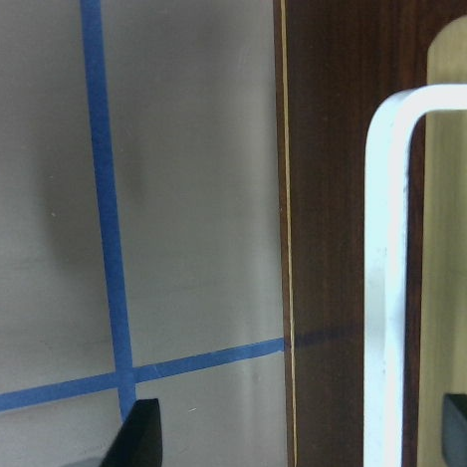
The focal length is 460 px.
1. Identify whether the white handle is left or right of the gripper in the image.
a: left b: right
b
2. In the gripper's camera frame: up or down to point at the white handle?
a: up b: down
a
